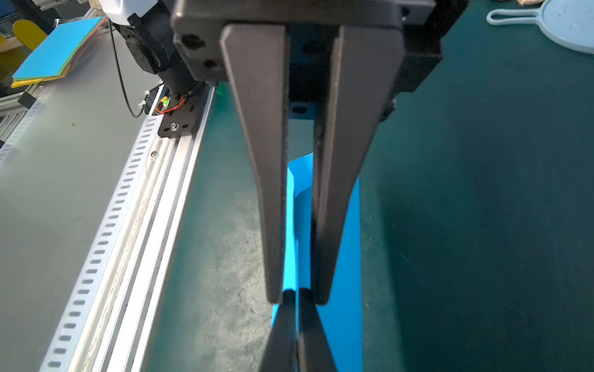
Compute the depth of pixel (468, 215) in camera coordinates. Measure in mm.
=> Around 270 millimeters
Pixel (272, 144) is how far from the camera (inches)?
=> Around 3.3 inches
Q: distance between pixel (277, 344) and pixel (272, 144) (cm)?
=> Around 5.3 centimeters
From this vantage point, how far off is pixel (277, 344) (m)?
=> Around 0.078 meters
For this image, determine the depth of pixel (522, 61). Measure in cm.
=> Around 33.2 centimeters
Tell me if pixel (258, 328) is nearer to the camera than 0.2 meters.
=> No
